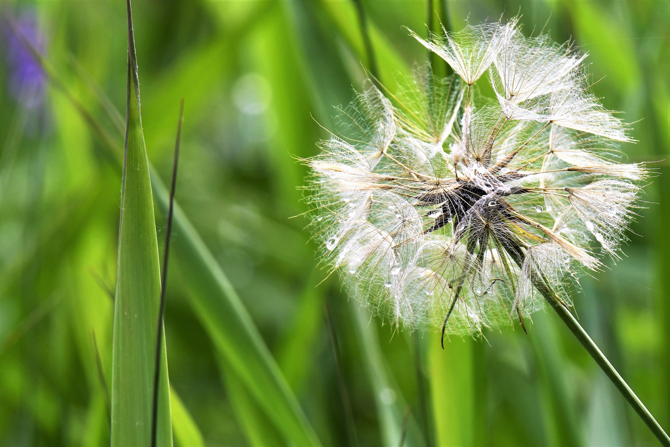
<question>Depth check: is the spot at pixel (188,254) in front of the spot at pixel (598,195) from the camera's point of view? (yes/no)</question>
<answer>no</answer>
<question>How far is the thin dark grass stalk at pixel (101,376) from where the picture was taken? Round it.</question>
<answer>7 in</answer>
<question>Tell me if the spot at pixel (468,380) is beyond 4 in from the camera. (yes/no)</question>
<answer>yes</answer>
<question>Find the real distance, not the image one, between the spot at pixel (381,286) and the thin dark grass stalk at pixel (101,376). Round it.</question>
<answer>3 in</answer>
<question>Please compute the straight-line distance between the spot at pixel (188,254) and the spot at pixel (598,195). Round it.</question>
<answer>4 in</answer>
